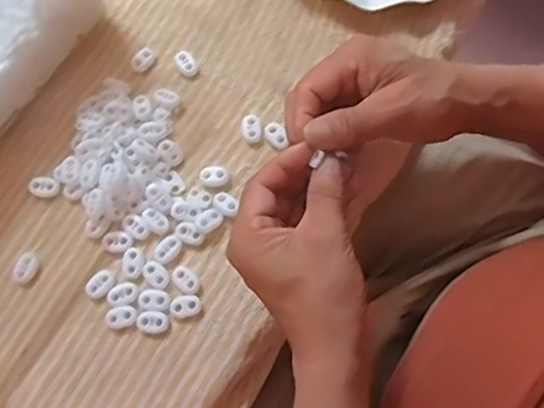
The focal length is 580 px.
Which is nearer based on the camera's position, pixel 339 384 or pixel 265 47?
pixel 339 384

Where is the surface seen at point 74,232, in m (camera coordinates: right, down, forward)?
(-0.148, 0.021, 0.445)

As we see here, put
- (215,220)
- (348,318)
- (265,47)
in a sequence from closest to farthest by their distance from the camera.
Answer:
1. (348,318)
2. (215,220)
3. (265,47)

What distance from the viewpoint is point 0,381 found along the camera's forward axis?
1.369ft

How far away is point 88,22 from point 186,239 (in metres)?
0.181

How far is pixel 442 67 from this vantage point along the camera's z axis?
0.367m

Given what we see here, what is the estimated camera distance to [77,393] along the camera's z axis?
415 millimetres

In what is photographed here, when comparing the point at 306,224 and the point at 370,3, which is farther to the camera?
the point at 370,3

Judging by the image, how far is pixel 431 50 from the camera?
46.8cm

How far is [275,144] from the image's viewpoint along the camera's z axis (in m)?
0.446

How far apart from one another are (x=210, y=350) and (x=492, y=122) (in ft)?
0.824

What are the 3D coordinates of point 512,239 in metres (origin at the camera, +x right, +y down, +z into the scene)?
(0.185, 0.028, 0.435)

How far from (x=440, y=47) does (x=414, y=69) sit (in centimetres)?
12.4

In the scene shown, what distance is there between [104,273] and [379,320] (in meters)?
0.205

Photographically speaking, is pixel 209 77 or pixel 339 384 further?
pixel 209 77

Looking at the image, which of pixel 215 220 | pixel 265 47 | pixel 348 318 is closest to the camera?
pixel 348 318

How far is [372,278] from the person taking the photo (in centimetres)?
51.7

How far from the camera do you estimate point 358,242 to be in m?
0.514

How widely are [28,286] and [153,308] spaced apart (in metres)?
0.097

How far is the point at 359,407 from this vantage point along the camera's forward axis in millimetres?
336

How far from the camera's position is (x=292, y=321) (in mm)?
333

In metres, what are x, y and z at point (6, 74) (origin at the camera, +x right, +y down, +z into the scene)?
(-0.187, -0.092, 0.423)
